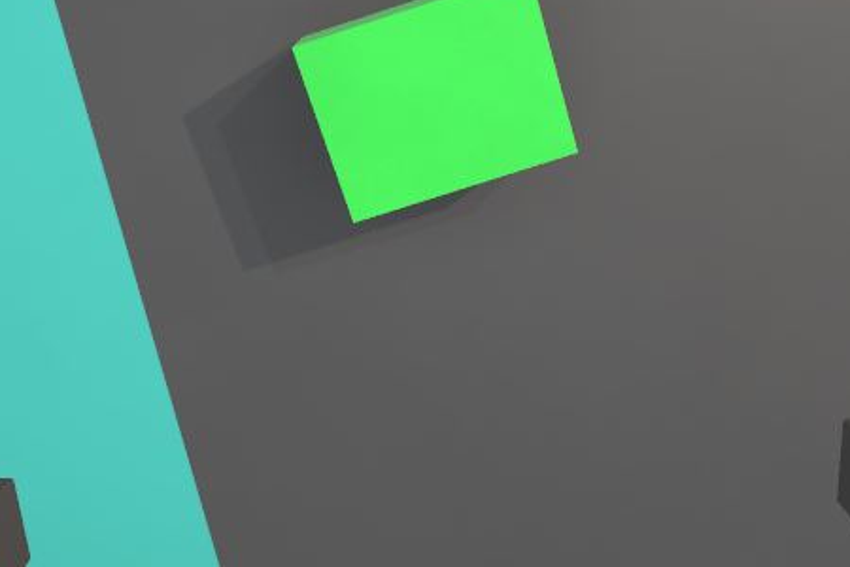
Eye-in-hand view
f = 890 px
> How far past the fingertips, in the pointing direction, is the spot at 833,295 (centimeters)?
20.4 cm
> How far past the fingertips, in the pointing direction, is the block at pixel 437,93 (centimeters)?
16.3 cm
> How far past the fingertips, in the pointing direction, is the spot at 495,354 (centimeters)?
20.3 cm
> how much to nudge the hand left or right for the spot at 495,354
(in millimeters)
31 mm to the right
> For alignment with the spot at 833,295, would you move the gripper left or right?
right
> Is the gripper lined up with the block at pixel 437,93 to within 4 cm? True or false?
true
